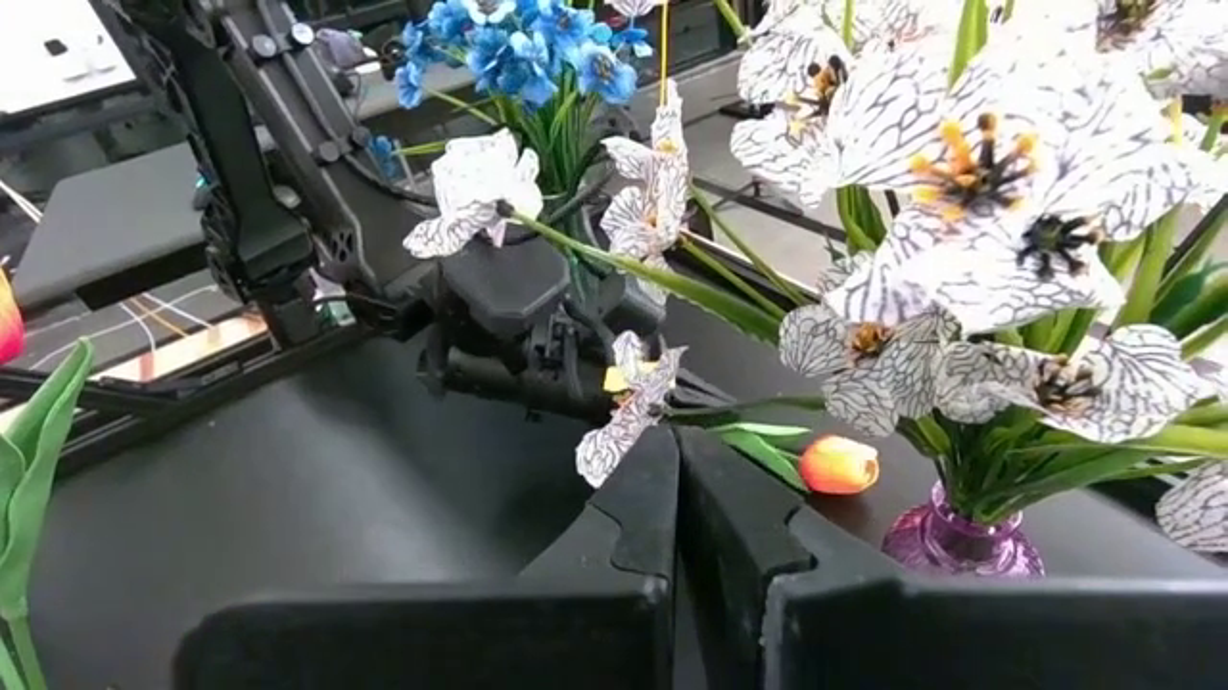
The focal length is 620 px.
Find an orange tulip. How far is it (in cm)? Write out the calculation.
Location: (837, 468)
Edge pixels: (799, 464), (877, 464)
Apparent size = 877 - 799 = 78 px
True size ~ 4.7 cm
Distance from the camera = focal length * true size / apparent size = 620 * 4.7 / 78 = 37.4 cm
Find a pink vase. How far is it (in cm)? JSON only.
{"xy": [935, 543], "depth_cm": 23.2}
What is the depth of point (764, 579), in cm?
6.0
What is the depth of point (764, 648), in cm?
6.0
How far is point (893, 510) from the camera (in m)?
0.378
